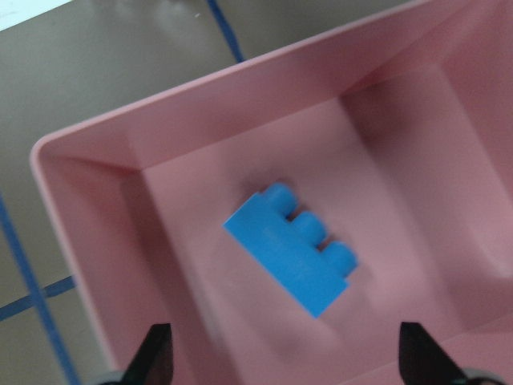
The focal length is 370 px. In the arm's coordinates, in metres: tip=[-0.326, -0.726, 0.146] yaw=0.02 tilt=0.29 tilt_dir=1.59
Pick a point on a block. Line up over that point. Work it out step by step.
Block: at (284, 245)
Where the gripper would land: (275, 294)
Gap right in the image ≈ 0.006 m
Gap up in the image ≈ 0.040 m
Image right, in the arm's axes = (cos(yaw), sin(yaw)) = (cos(0.02), sin(0.02)) = (1.000, 0.020)
Image up, in the arm's axes = (-sin(yaw), cos(yaw)) = (-0.020, 1.000)
Move = gap right · image right + gap up · image up = 0.006 · (1.000, 0.020) + 0.040 · (-0.020, 1.000) = (0.005, 0.040) m
Target = tip + move = (-0.326, -0.726) + (0.005, 0.040) = (-0.321, -0.686) m
Distance to move = √(0.005² + 0.040²) = 0.040 m
Lined up already (within 0.02 m)? 0.040 ≥ 0.02, so no
